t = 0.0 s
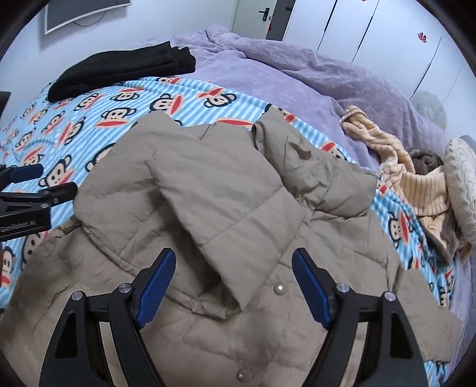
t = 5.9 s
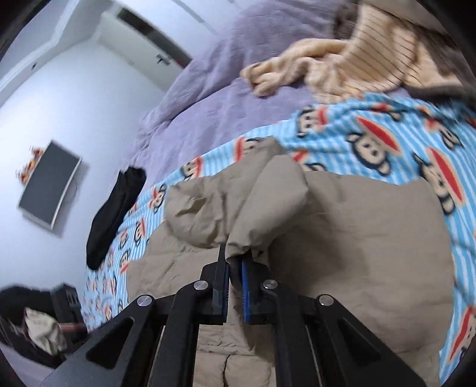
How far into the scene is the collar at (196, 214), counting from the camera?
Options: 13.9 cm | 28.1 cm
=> 28.1 cm
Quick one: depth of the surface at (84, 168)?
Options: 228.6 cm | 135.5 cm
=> 135.5 cm
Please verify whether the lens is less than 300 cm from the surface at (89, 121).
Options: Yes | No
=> Yes
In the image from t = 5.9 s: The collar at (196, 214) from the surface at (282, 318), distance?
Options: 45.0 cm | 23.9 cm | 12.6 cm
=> 23.9 cm
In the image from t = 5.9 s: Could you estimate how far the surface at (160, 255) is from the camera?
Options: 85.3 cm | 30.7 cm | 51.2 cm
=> 30.7 cm
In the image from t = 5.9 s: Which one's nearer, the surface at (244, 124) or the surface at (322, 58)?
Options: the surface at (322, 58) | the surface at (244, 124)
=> the surface at (322, 58)
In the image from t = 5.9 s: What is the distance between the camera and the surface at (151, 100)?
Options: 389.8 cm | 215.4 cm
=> 215.4 cm
